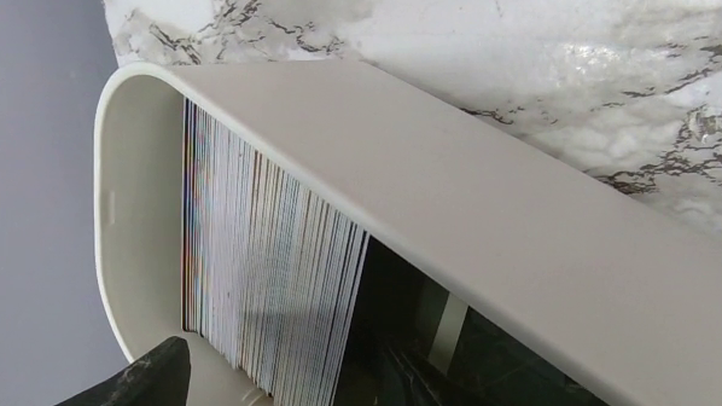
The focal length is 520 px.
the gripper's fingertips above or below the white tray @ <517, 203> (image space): below
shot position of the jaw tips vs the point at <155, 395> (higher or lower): higher
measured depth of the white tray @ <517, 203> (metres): 0.11
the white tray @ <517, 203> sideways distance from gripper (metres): right: 0.05
